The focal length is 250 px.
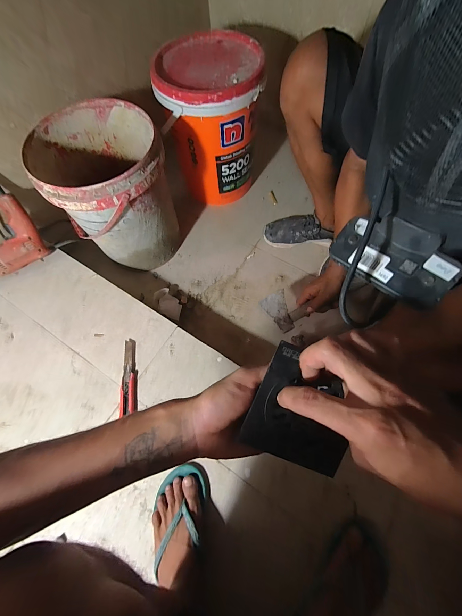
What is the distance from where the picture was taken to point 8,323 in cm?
68.5

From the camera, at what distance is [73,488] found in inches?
8.21

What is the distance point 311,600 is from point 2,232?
3.602 ft

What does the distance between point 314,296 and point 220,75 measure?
641mm

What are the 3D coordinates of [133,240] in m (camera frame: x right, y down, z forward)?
(-0.277, -0.192, 0.711)

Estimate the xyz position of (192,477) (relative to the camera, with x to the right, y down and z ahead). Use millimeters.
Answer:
(-80, 352, 516)

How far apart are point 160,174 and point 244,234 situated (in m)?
0.365

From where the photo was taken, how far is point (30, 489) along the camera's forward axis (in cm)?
19.8

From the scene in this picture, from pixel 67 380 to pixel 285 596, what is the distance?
0.626m

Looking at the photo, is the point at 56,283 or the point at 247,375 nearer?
the point at 247,375

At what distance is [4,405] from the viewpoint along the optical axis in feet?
1.964

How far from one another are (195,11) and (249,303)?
1.093 metres

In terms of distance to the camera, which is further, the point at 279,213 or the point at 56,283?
the point at 279,213

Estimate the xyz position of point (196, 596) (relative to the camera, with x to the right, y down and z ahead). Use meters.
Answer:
(-0.059, 0.499, 0.432)

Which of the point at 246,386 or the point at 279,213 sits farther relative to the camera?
the point at 279,213

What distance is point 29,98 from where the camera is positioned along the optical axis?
0.637m

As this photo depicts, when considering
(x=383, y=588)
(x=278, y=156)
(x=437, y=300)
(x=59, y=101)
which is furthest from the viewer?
(x=278, y=156)

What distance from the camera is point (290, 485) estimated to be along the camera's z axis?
52.8cm

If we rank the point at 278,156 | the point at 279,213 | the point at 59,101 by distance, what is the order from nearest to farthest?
the point at 59,101
the point at 279,213
the point at 278,156

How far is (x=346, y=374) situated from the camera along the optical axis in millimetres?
170

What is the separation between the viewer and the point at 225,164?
31.84 inches

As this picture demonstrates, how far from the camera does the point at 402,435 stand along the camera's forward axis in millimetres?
146

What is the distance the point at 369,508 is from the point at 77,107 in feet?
3.749
